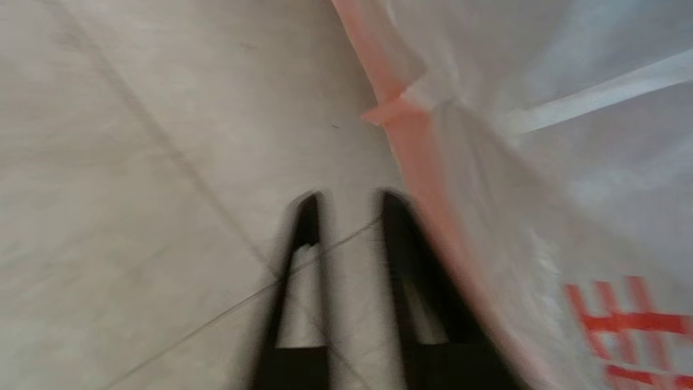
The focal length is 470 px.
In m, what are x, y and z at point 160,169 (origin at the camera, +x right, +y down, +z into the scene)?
(-0.119, -0.016, 0.294)

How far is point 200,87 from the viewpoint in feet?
0.932

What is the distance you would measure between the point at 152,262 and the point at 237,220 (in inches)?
2.61

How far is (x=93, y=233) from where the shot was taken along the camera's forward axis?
0.299m

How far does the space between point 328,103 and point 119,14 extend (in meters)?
0.132

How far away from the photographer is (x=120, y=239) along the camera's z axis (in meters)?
0.305

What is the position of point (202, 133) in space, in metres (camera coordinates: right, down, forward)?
(-0.090, -0.038, 0.293)

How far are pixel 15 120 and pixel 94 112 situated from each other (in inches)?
1.86

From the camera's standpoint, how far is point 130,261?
313mm

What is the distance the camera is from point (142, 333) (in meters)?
0.335

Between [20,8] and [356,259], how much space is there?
0.264 metres

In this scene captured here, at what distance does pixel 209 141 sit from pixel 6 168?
0.126 metres

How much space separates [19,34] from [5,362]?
0.230 metres

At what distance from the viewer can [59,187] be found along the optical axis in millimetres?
286

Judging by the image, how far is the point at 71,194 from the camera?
28.8 cm

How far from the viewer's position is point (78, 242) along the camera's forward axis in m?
0.299

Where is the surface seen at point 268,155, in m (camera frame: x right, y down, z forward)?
(-0.052, -0.026, 0.309)

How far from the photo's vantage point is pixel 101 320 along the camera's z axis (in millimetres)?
323
